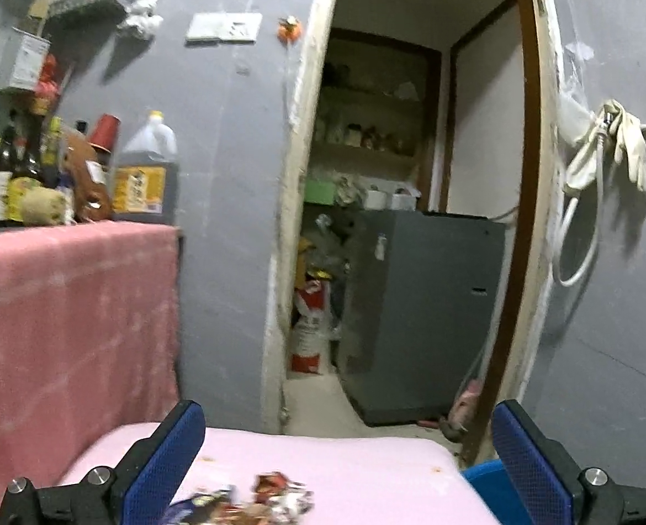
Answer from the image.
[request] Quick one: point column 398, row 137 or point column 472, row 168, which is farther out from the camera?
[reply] Point column 398, row 137.
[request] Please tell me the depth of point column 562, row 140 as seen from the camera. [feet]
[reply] ~2.5 feet.
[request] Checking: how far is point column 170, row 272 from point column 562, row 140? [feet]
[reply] ~3.5 feet.
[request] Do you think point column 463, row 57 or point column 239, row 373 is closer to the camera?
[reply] Point column 239, row 373.
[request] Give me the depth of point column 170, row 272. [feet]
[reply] ~2.0 feet.
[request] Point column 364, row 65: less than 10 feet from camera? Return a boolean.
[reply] True
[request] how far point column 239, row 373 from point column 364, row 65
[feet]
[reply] ~6.6 feet.
